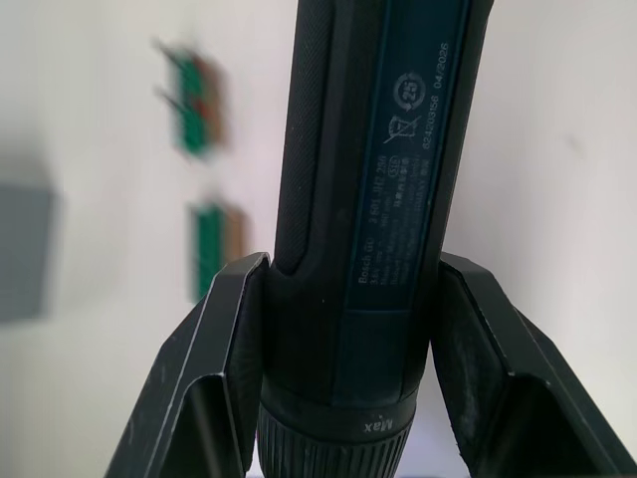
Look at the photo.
The distance between the camera and the spot at pixel <346, 22> comes out to 6.3 cm.
The distance between the camera and the spot at pixel <348, 430> comes out to 7.9 cm.
The distance between the camera and the spot at pixel <430, 109> comes out to 6.5 cm.
The distance between the camera and the spot at pixel <399, 168> comes out to 6.6 cm.
The distance between the camera and the spot at pixel <433, 60> comes out to 6.4 cm.
The distance between the camera and the spot at pixel <332, 418> comes out to 7.8 cm.
From where the picture was taken, the spot at pixel <385, 397> is about 7.9 cm away.
